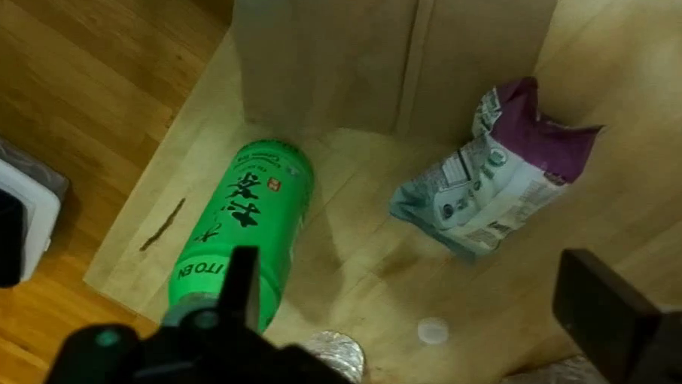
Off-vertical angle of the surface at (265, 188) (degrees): 0
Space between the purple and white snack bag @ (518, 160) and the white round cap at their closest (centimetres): 10
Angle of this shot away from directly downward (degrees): 33
